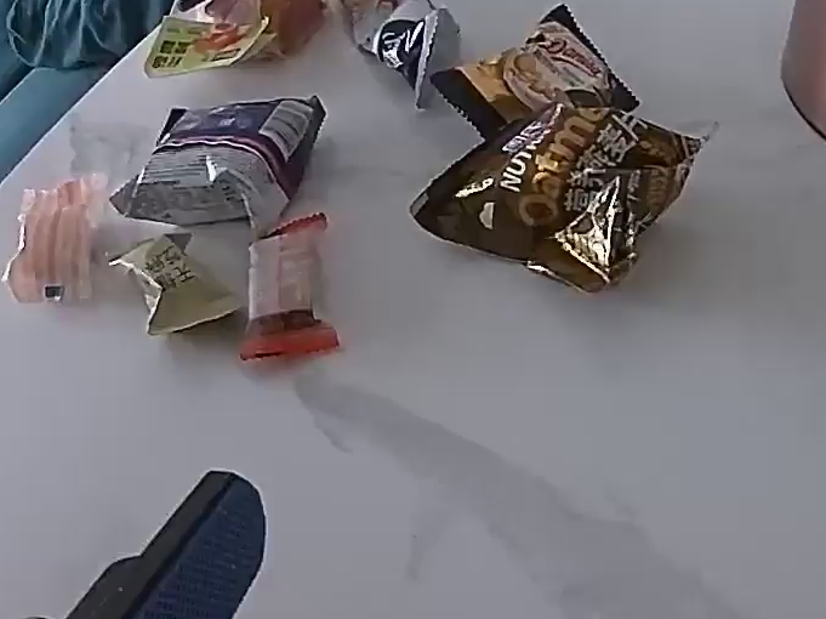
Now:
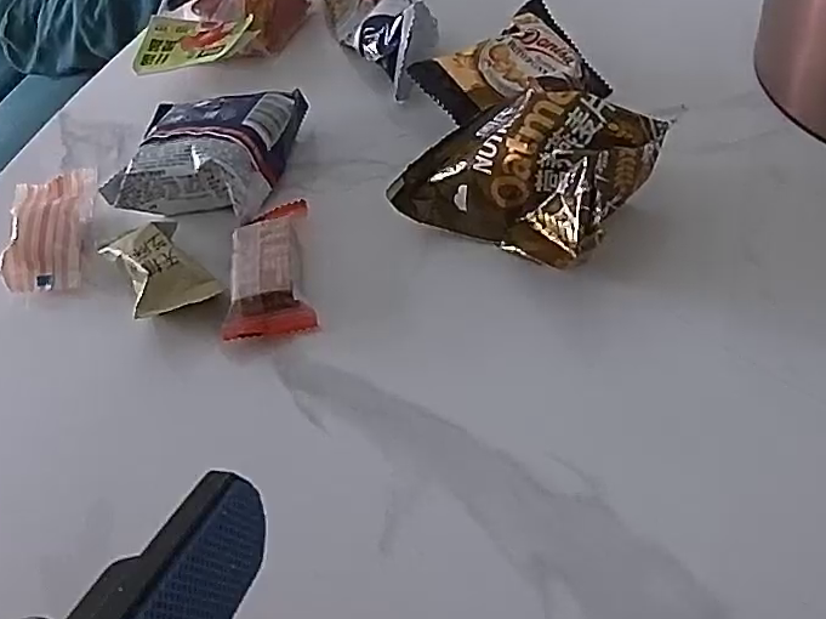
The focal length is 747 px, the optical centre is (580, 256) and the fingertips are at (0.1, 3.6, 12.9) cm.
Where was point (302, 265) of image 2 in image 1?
[322, 282]
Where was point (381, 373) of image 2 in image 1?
[405, 394]
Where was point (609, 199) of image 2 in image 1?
[640, 219]
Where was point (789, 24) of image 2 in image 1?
[820, 39]
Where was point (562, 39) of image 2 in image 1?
[588, 49]
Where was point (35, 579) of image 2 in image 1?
[45, 596]
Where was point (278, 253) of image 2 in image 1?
[297, 268]
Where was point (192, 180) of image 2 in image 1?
[207, 190]
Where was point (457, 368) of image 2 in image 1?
[484, 390]
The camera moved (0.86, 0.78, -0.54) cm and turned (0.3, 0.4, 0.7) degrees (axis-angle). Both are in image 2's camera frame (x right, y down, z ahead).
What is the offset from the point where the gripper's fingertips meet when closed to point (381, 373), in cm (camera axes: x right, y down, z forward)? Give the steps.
Match in image 1: (405, 394)
Lens distortion: small
Without the rotation = (405, 394) rotated by (-0.3, -0.4, -0.7) degrees = (401, 400)
Disparity in y = 400 - 373 = 27 px
Pixels from centre = 400 - 256 = 144 px
Depth = (focal length * move down - pixels from centre * move ahead) / disparity = (747 * 0.78 - 144 * (-0.54)) / 27 = (582.66 - (-77.76)) / 27 = 660.42 / 27 = 24.5 cm
Right of the camera ≈ -6.8 cm
Down from the camera ≈ 4.0 cm
From the fingertips = (right, down, depth) - fingertips = (-6.8, 4.0, 24.5) - (0.1, 3.6, 12.9) = (-6.9, 0.4, 11.6) cm
Would closing now pinch that exact spot? no
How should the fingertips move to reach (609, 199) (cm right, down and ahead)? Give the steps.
Match in image 1: (640, 219)
Lens distortion: small
Without the rotation = (640, 219) rotated by (-0.3, -0.4, -0.7) degrees = (634, 222)
Disparity in x = 634 - 609 = 25 px
Pixels from centre = 634 - 580 = 54 px
Depth = (focal length * move right - pixels from centre * move ahead) / disparity = (747 * 0.86 - 54 * (-0.54)) / 25 = (642.42 - (-29.16)) / 25 = 671.58 / 25 = 26.9 cm
Right of the camera = (x - centre x) * depth / focal length = (609 - 580) * 26.9 / 747 = 1.0 cm
Down from the camera = (y - centre y) * depth / focal length = (199 - 256) * 26.9 / 747 = -2.1 cm
From the fingertips = (right, down, depth) - fingertips = (1.0, -2.1, 26.9) - (0.1, 3.6, 12.9) = (0.9, -5.7, 14.0) cm
Would closing now pinch that exact spot? no
